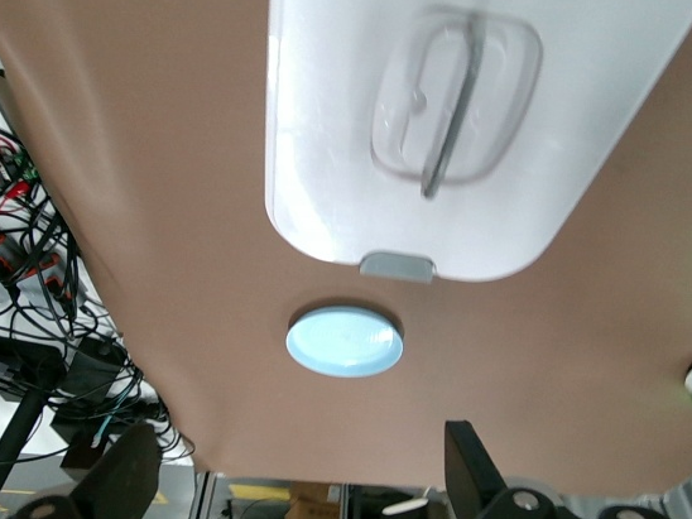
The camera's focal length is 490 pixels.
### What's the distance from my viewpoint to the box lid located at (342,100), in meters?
Approx. 0.323 m.

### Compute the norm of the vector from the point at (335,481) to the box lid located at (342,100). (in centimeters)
Approx. 124.3 cm.

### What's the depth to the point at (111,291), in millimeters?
Approx. 745 mm.

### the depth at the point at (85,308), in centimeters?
Approx. 80.4 cm.

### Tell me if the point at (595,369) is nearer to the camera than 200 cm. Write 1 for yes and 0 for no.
1

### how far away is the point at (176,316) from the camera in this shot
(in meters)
Approx. 0.790 m.

